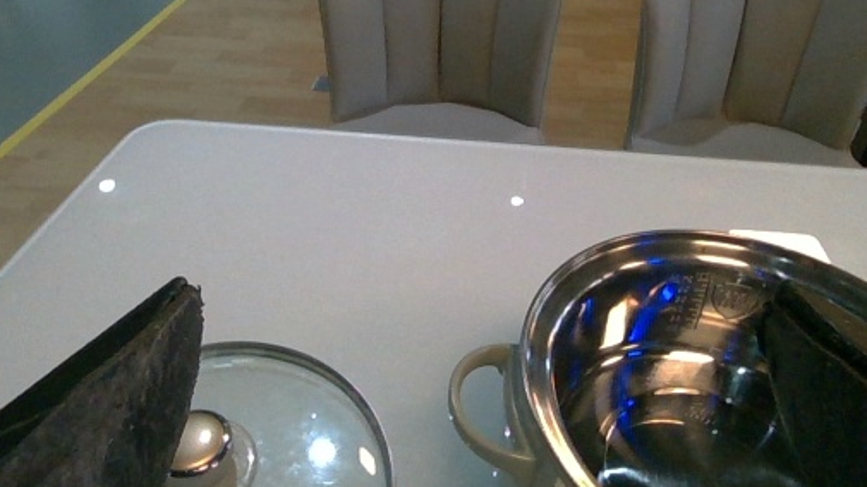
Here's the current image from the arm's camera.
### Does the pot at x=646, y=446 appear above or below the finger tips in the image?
Below

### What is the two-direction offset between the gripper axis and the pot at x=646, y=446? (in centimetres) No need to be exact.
Right: 14 cm / down: 30 cm

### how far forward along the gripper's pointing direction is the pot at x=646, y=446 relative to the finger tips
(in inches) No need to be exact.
8 in

